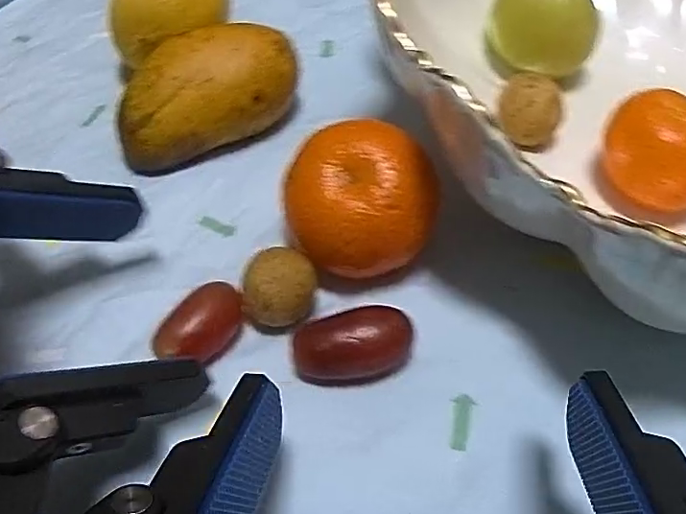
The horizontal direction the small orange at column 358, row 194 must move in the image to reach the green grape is right.
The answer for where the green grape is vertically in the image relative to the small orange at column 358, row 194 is up.
